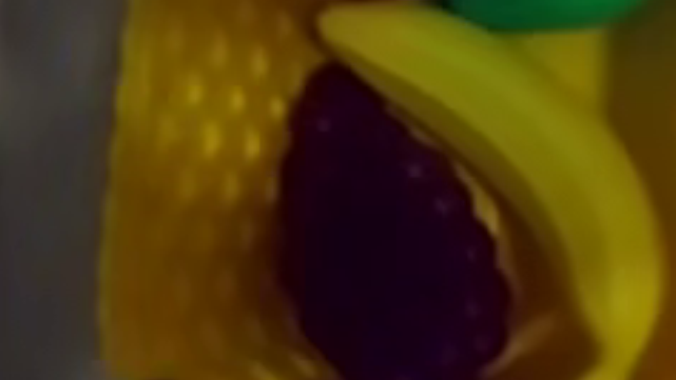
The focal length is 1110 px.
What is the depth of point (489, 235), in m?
0.35
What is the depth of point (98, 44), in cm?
40.2
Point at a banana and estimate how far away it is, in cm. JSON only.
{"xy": [543, 152], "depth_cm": 33.5}
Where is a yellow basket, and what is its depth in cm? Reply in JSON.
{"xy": [172, 110], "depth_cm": 29.8}
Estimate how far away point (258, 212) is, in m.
0.35
